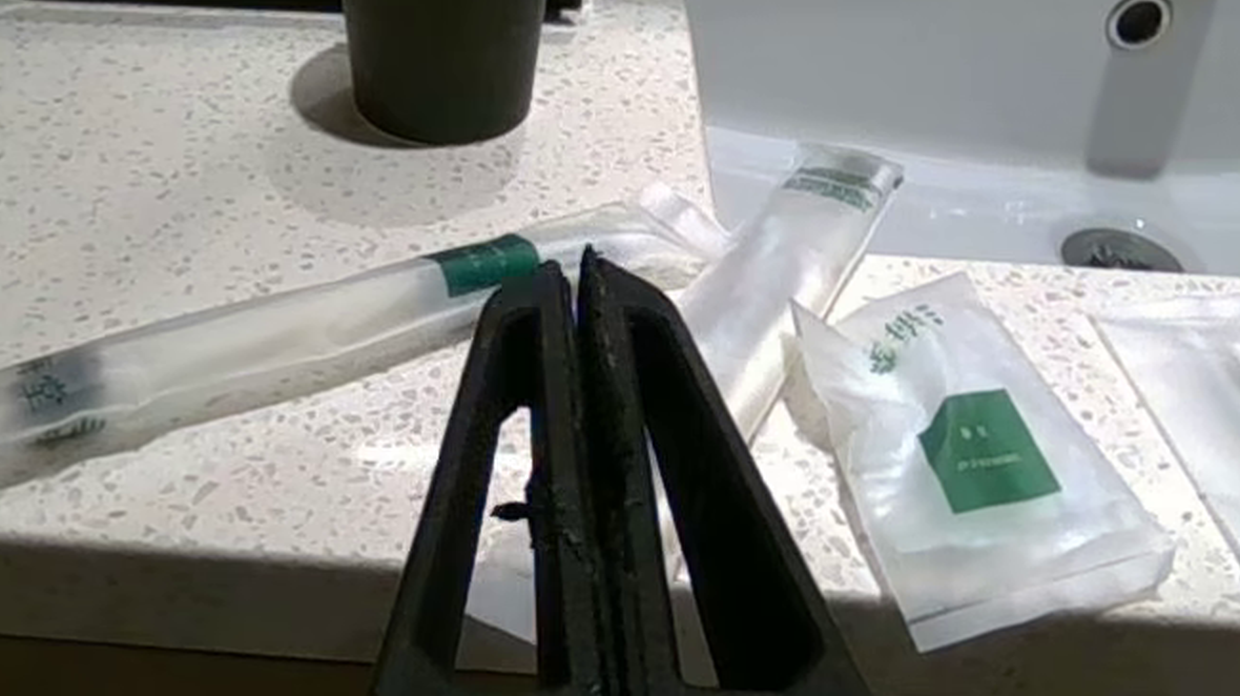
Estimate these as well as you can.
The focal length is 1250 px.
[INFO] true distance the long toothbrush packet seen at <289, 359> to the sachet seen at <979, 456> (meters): 0.169
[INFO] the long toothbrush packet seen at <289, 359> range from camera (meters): 0.322
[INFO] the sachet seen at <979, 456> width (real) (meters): 0.060
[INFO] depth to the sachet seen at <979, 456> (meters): 0.286
